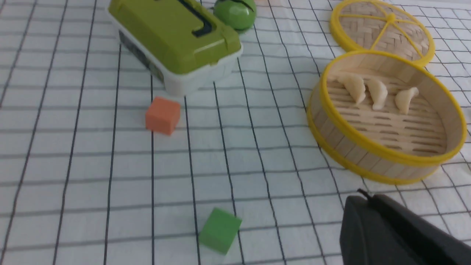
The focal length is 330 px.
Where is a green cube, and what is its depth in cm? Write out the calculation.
Position in the image: (219, 230)
Edges: (210, 248), (228, 213)
Size in the image = √((228 - 210)² + (248 - 213)²) = 39 px
Actual size ≈ 4.3 cm
Depth = focal length × actual size / size in the image = 330 × 4.3 / 39 = 36.4 cm
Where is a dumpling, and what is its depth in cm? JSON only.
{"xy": [376, 87], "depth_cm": 52.2}
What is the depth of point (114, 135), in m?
0.461
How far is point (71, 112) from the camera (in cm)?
47.5
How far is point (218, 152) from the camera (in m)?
0.467
